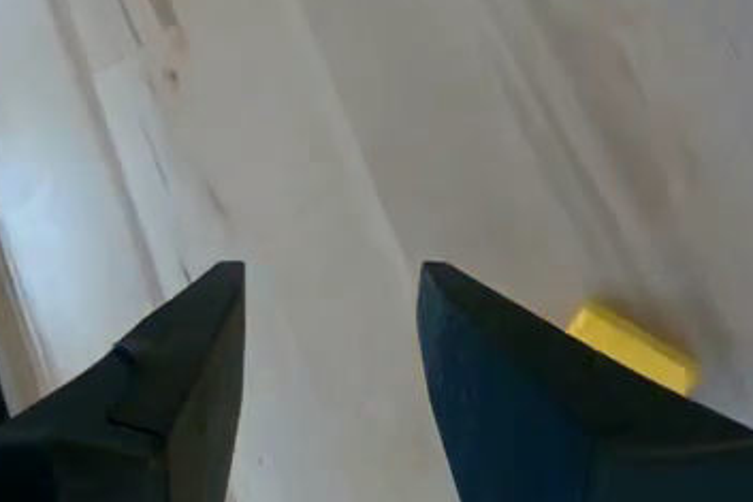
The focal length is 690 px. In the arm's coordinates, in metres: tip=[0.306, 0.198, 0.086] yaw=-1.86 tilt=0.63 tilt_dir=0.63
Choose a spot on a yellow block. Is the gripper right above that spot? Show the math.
Yellow block: at (634, 347)
Going straight down, the gripper lands at: (493, 248)
Offset right in the picture ≈ 0.037 m
Offset up in the picture ≈ -0.021 m
Picture right, in the arm's axes = (cos(yaw), sin(yaw)) = (cos(-1.86), sin(-1.86)) = (-0.285, -0.958)
Picture up, in the arm's axes = (-sin(yaw), cos(yaw)) = (0.958, -0.285)
Move = offset right × picture right + offset up × picture up = 0.037 × (-0.285, -0.958) + (-0.021) × (0.958, -0.285) = (-0.031, -0.029) m
New position = tip + move = (0.306, 0.198) + (-0.031, -0.029) = (0.275, 0.169) m
Distance to move = √((-0.031)² + (-0.029)²) = 0.042 m
Lined up (within 0.02 m)? 0.042 ≥ 0.02, so no
